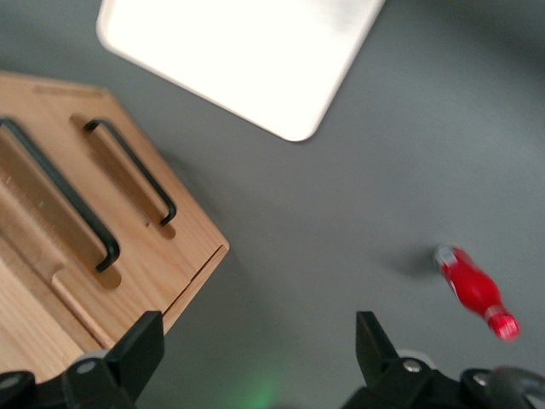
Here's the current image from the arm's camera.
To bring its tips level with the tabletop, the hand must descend 407 mm.
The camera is 539 mm above the tabletop.
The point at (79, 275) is 302 mm above the tabletop.
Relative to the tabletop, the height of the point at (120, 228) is 211 mm.
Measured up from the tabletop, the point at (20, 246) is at 320 mm.
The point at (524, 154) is 0 mm above the tabletop.
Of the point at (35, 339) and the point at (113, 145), the point at (113, 145) is lower.
